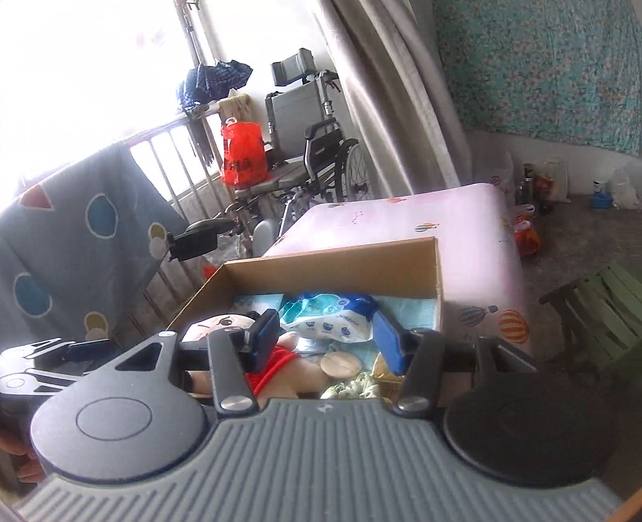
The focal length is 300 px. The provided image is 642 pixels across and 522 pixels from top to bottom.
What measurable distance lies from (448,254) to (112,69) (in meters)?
2.223

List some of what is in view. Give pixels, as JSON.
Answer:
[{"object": "green stool", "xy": [602, 317]}, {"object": "doll", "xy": [219, 323]}, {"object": "box", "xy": [333, 267]}]

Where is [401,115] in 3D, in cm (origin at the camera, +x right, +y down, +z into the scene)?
(31.4, -56.7, 110.9)

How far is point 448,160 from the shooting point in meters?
1.129

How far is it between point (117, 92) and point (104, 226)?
3.171ft

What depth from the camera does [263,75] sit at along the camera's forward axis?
2.102 meters

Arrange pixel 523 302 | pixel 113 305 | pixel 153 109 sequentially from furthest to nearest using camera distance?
pixel 153 109 > pixel 113 305 > pixel 523 302

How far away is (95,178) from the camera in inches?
46.63

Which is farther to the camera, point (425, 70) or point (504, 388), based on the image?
point (425, 70)

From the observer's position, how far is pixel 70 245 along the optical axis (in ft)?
3.502

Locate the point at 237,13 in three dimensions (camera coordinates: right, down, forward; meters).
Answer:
(-0.734, -2.017, 1.840)

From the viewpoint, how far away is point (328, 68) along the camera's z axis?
5.993 feet

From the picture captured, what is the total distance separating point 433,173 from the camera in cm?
121.5

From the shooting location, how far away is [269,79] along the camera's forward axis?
210.4 cm

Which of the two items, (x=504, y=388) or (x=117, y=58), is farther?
(x=117, y=58)

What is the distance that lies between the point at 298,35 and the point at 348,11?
3.737 feet

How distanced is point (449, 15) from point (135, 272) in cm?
248.9

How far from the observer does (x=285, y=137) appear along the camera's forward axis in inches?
74.84
